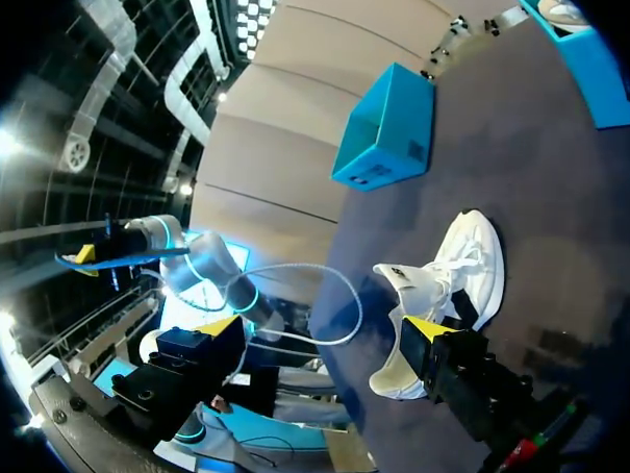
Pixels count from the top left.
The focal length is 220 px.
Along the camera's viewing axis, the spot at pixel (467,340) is 6.2 cm out.
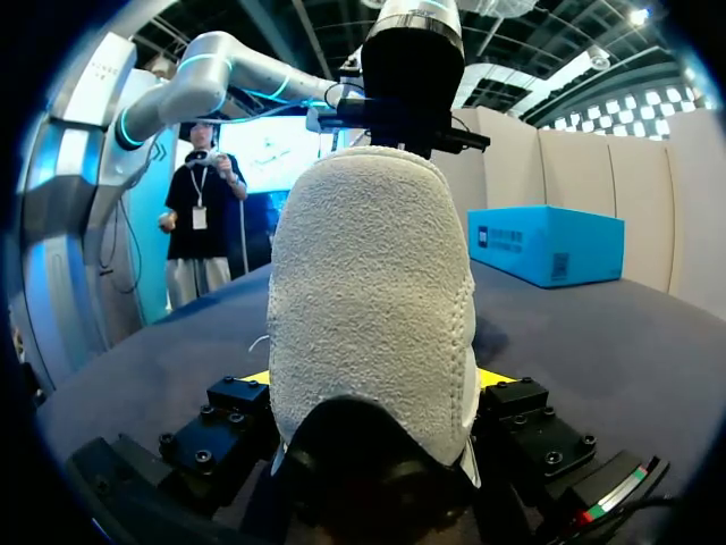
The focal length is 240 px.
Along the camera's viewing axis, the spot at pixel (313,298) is 6.5 cm out.
